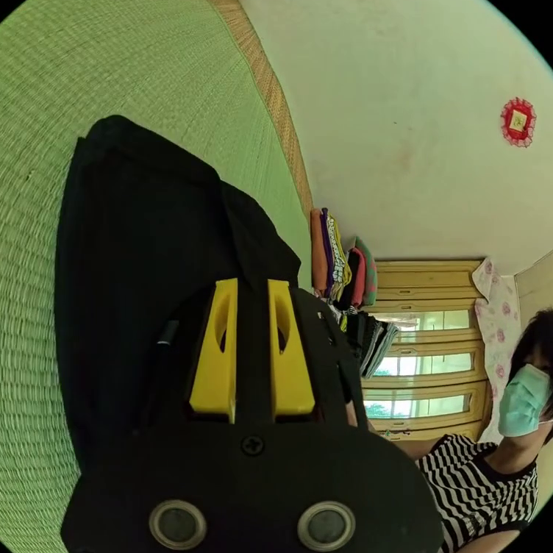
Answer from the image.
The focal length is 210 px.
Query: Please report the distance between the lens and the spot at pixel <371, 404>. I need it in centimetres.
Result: 161.4
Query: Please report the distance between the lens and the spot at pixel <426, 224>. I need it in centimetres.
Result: 137.4
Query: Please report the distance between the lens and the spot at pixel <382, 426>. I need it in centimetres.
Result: 148.0
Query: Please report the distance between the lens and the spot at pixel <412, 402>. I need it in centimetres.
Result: 149.3
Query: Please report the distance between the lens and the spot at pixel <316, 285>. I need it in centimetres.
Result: 108.3
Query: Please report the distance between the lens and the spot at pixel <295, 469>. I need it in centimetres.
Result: 3.9
